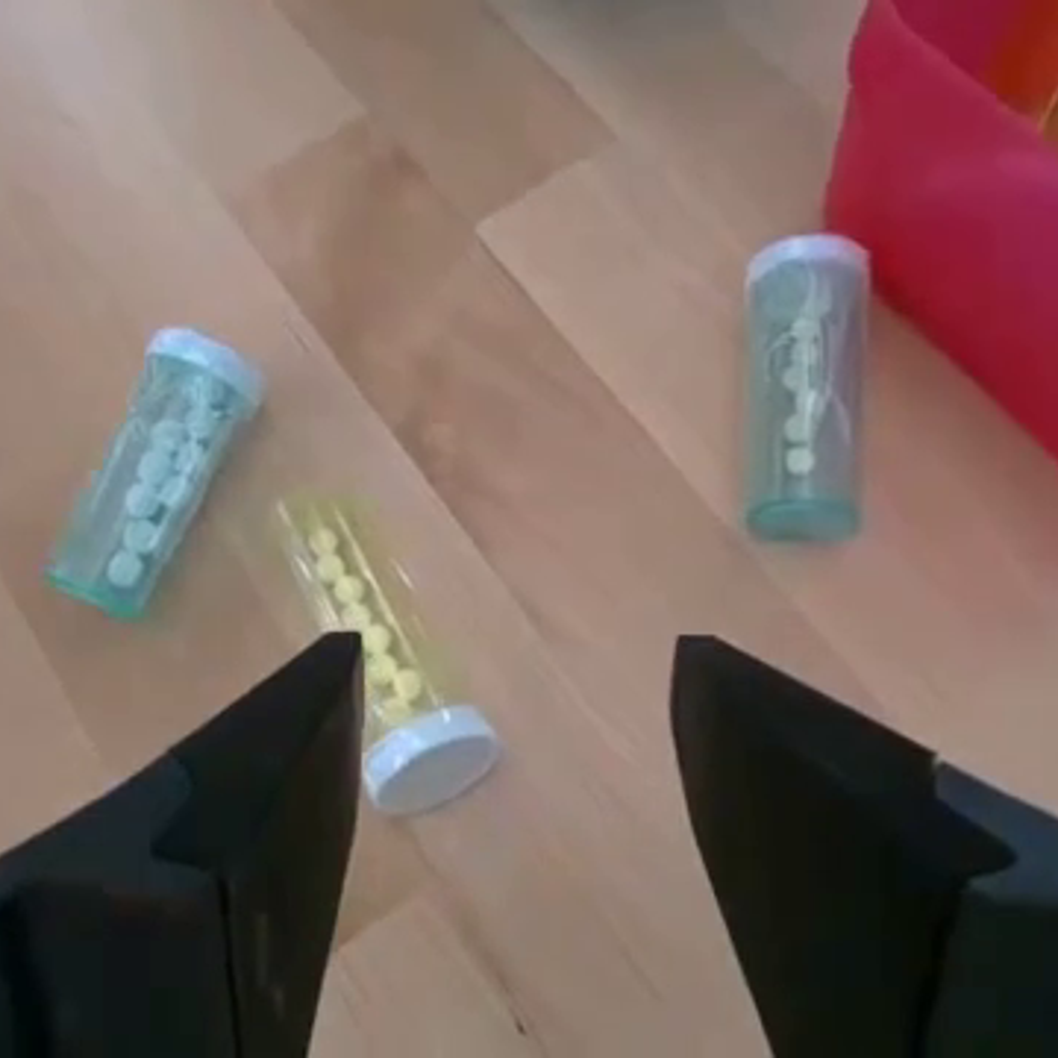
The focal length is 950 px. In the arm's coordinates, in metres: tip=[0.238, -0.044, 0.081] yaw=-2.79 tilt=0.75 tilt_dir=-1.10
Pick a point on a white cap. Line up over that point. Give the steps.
White cap: pixel (427, 762)
Spot straight below the gripper: (534, 782)
Offset right in the image ≈ -0.020 m
Offset up in the image ≈ 0.003 m
Image right, in the arm's axes = (cos(yaw), sin(yaw)) = (cos(-2.79), sin(-2.79)) = (-0.939, -0.344)
Image up, in the arm's axes = (-sin(yaw), cos(yaw)) = (0.344, -0.939)
Move = offset right × image right + offset up × image up = -0.020 × (-0.939, -0.344) + 0.003 × (0.344, -0.939) = (0.020, 0.004) m
Goal = tip + move = (0.238, -0.044) + (0.020, 0.004) = (0.258, -0.040) m
Length of the move = √(0.020² + 0.004²) = 0.02040 m
Lined up before the move (within 0.02 m)? 0.02040 ≥ 0.02, so no
